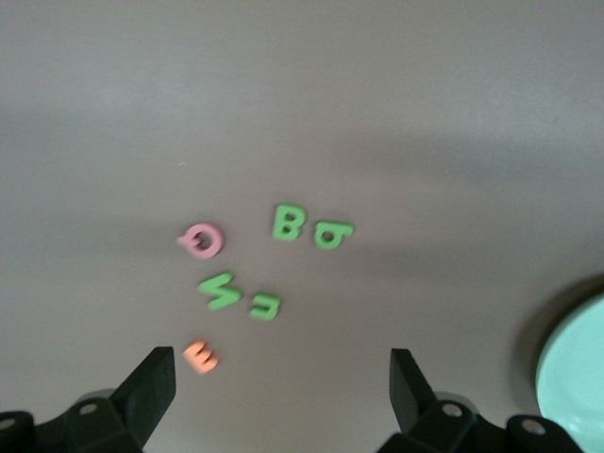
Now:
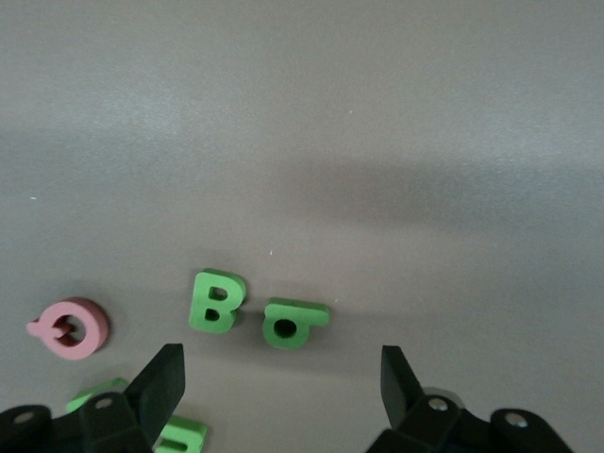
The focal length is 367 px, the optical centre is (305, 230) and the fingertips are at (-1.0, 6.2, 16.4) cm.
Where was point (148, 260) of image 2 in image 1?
[249, 198]
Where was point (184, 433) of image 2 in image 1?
[267, 301]
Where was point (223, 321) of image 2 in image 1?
[292, 233]
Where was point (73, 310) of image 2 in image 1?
[204, 228]
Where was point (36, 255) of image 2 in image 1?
[183, 197]
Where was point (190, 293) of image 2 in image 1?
[273, 218]
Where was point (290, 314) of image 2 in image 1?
[330, 228]
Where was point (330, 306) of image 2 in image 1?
[355, 223]
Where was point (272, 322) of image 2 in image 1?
[320, 233]
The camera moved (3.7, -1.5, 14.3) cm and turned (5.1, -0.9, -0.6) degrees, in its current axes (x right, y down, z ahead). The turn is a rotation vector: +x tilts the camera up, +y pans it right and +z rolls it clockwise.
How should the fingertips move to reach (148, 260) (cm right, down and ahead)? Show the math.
Same point in image 1: (249, 198)
Lens distortion: small
Corrected for the turn = (249, 198) rotated by (-5.1, 0.9, 0.6) degrees = (255, 230)
Parallax in x = 255 - 148 = 107 px
Pixels from centre = 255 - 305 = -50 px
Depth = (focal length * move right - pixels from centre * move ahead) / parallax = (367 * 3.7 - (-50) * 14.3) / 107 = (1357.9 - (-715)) / 107 = 2072.9 / 107 = 19.4 cm
Right of the camera = (x - centre x) * depth / focal length = (148 - 305) * 19.4 / 367 = -8.3 cm
Down from the camera = (y - centre y) * depth / focal length = (260 - 230) * 19.4 / 367 = 1.6 cm
From the fingertips = (right, down, depth) - fingertips = (-8.3, 1.6, 19.4) - (-1.0, 6.2, 16.4) = (-7.3, -4.6, 3.0) cm
Between the fingers? no
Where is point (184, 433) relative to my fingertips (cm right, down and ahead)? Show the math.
Same point in image 1: (267, 301)
Lens distortion: small
Corrected for the turn = (267, 301) rotated by (-5.1, 0.9, 0.6) degrees = (271, 335)
Parallax in y = 335 - 433 = -98 px
Pixels from centre = 335 - 230 = 105 px
Depth = (focal length * move down - pixels from centre * move ahead) / parallax = (367 * (-1.5) - 105 * 14.3) / (-98) = (-550.5 - 1501.5) / (-98) = -2052 / (-98) = 20.9 cm
Right of the camera = (x - centre x) * depth / focal length = (184 - 305) * 20.9 / 367 = -6.9 cm
Down from the camera = (y - centre y) * depth / focal length = (433 - 230) * 20.9 / 367 = 11.6 cm
From the fingertips = (right, down, depth) - fingertips = (-6.9, 11.6, 20.9) - (-1.0, 6.2, 16.4) = (-5.9, 5.4, 4.5) cm
Between the fingers? no
